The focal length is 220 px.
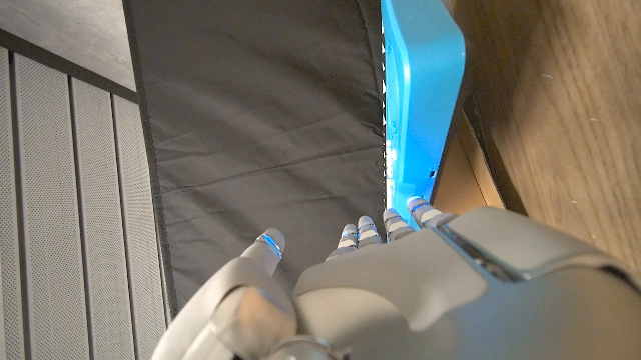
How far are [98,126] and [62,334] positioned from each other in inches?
39.52

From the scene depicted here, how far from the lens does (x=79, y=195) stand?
1.16 metres

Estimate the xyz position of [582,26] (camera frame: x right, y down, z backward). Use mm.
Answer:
(149, -86, -127)

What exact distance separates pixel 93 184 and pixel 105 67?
0.69 meters

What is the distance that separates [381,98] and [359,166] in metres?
0.17

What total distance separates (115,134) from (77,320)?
96.2 centimetres

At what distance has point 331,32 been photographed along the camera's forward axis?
61.9 cm

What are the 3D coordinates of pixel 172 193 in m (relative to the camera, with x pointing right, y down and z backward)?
(-0.499, 0.008, -0.744)

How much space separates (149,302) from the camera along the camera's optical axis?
1.38 metres

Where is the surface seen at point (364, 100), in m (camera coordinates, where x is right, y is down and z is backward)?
(0.114, -0.224, -0.597)

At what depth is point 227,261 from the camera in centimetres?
69.3

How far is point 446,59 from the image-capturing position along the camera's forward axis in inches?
4.87

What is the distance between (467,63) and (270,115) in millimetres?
600

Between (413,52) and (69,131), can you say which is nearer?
(413,52)

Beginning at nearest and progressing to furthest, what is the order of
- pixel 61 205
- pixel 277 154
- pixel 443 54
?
1. pixel 443 54
2. pixel 277 154
3. pixel 61 205

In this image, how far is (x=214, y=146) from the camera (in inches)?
27.77

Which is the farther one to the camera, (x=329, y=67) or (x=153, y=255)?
(x=153, y=255)

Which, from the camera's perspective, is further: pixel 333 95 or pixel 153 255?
pixel 153 255

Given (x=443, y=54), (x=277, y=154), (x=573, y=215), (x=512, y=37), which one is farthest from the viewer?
(x=277, y=154)

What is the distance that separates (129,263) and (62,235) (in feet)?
1.10

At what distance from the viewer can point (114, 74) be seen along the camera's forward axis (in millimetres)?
1432

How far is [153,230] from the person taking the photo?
148.9 cm

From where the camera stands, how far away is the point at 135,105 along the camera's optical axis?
154.9cm
